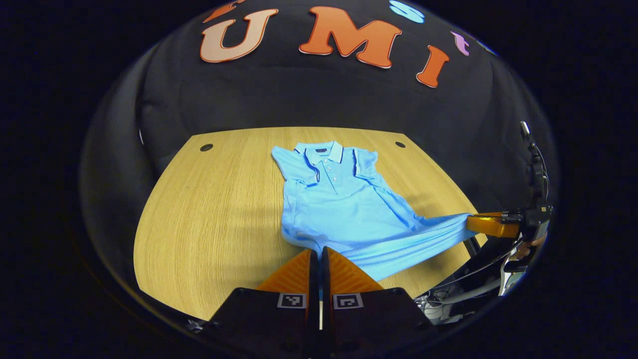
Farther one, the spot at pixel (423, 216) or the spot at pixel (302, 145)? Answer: The spot at pixel (302, 145).
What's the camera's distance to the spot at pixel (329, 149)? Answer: 54.6 cm.
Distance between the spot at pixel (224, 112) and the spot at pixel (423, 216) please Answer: 82.4 cm.
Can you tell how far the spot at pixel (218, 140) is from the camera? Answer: 53.0 cm.
